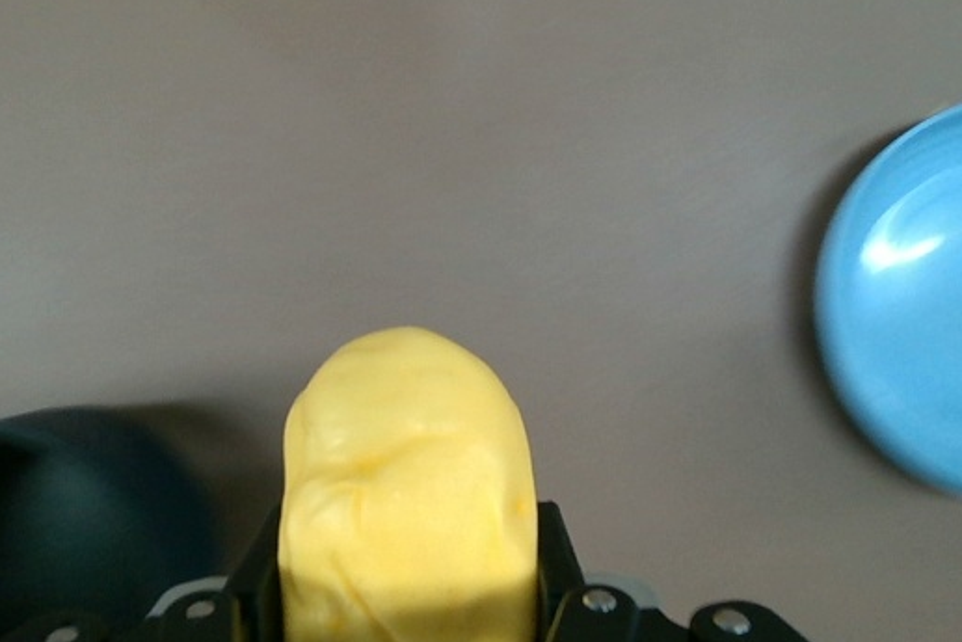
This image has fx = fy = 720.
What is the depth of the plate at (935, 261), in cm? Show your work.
Actual size ≈ 18.3 cm
Edge pixels: (934, 118), (934, 484)
Size in the image = 484 - 118 = 366 px
Distance = focal length · actual size / size in the image = 720 · 18.3 / 366 = 36.0 cm
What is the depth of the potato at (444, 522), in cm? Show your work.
Actual size ≈ 4.9 cm
Edge pixels: (281, 522), (534, 522)
Size in the image = 534 - 281 = 253 px
Distance = focal length · actual size / size in the image = 720 · 4.9 / 253 = 13.9 cm
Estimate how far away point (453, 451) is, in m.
0.140
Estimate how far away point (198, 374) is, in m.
0.377
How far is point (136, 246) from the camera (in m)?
0.380
